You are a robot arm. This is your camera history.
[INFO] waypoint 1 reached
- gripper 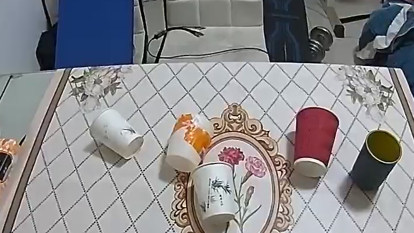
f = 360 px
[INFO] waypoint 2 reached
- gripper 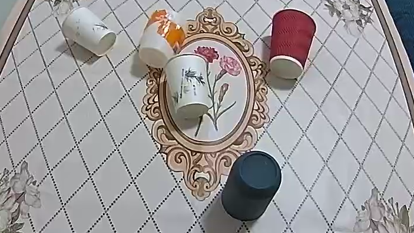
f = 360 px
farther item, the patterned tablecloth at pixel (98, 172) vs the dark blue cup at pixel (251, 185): the patterned tablecloth
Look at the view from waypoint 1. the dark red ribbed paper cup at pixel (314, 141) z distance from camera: 59.9 cm
